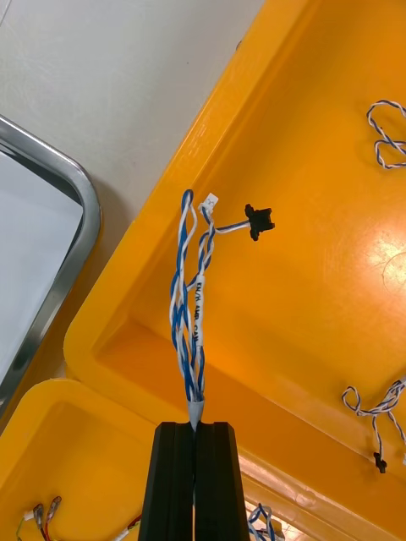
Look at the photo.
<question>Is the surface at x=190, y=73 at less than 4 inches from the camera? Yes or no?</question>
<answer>no</answer>
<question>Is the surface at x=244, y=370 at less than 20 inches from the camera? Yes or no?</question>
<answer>yes</answer>
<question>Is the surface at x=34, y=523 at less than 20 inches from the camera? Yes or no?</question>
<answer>yes</answer>
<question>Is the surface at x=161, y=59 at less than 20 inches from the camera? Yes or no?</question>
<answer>yes</answer>
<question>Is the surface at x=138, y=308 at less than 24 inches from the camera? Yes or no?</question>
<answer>yes</answer>
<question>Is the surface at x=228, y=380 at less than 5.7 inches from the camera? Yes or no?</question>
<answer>no</answer>
